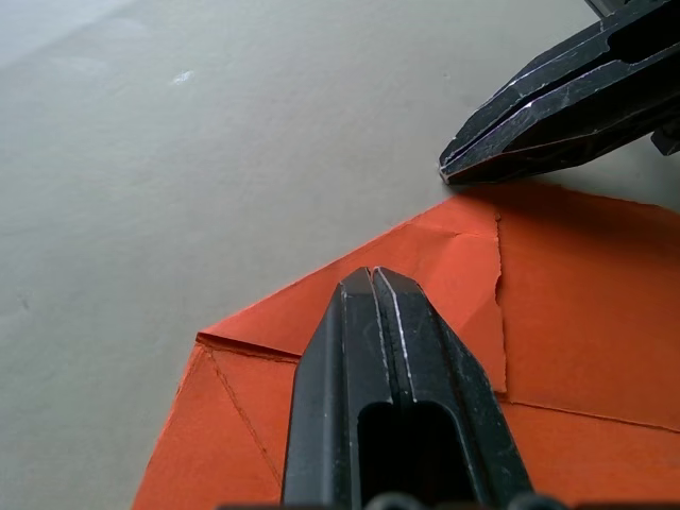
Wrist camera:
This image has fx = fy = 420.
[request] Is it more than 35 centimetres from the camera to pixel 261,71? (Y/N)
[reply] N.
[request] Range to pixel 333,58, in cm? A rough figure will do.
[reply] 16 centimetres.
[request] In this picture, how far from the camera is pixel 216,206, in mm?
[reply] 114 millimetres.
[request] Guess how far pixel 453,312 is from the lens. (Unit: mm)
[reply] 101 millimetres.
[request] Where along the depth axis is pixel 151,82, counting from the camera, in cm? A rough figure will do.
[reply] 14 centimetres.
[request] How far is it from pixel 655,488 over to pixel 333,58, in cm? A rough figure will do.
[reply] 16 centimetres.
